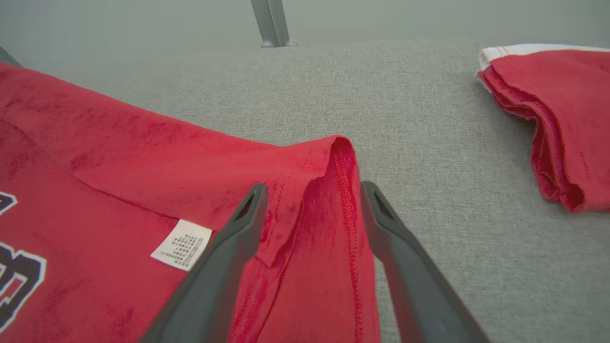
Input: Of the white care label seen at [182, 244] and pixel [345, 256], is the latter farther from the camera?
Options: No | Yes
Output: No
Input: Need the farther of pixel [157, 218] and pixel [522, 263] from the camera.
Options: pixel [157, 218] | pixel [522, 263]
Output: pixel [157, 218]
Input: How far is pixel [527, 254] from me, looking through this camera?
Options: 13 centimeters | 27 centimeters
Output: 13 centimeters
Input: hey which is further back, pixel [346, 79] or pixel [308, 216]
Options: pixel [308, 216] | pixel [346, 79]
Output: pixel [346, 79]
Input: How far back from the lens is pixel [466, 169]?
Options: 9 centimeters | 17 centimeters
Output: 17 centimeters
